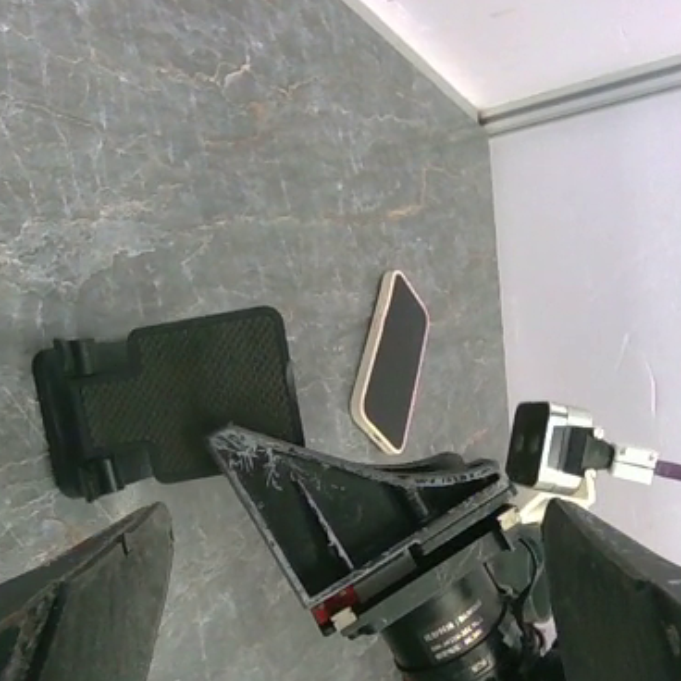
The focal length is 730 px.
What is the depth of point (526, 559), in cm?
33.6
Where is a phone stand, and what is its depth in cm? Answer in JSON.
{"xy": [174, 398], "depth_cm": 31.6}
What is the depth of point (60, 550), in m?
0.332
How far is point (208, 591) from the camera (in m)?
0.416
